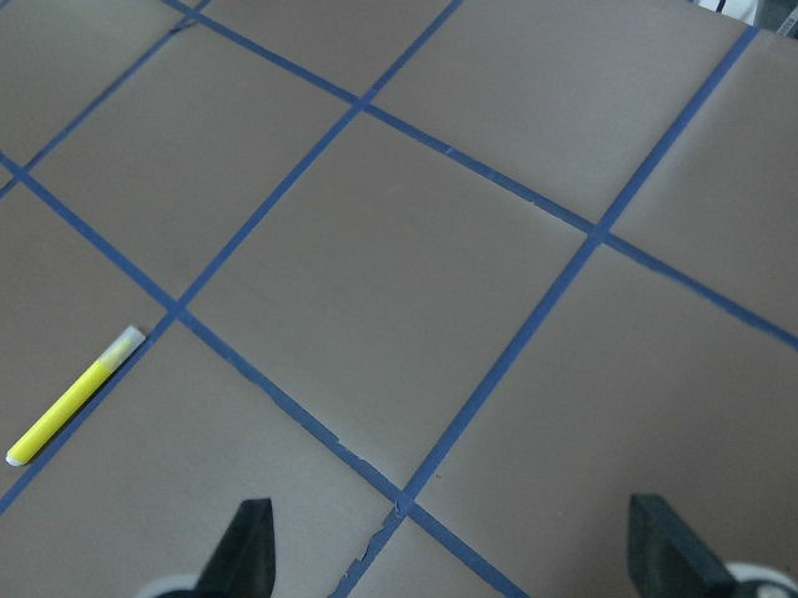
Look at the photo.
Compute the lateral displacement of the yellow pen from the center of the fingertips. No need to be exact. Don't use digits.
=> Left twenty-eight centimetres.
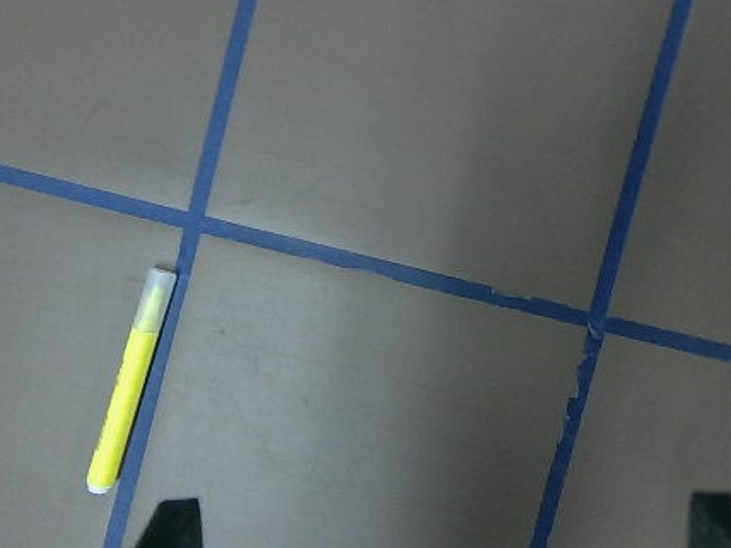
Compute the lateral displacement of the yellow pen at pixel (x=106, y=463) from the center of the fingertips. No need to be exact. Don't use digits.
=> Left seventeen centimetres.
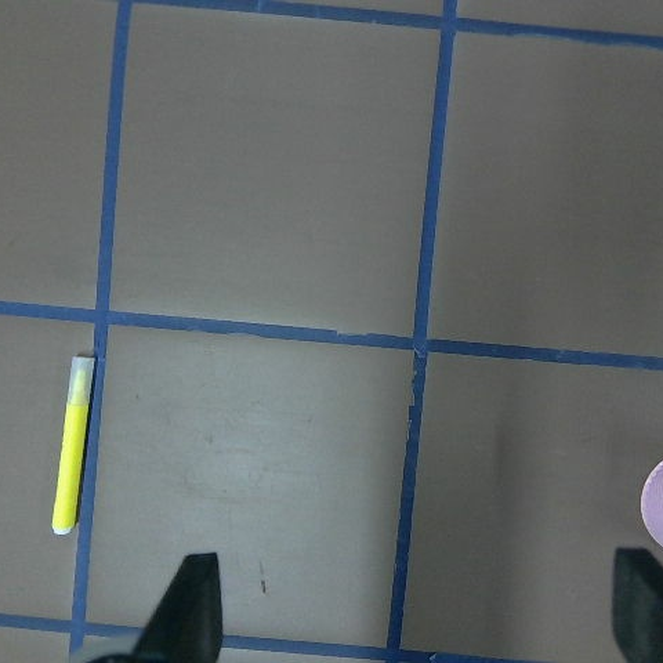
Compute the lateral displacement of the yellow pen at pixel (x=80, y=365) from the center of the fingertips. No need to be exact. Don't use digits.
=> Left twenty-two centimetres.
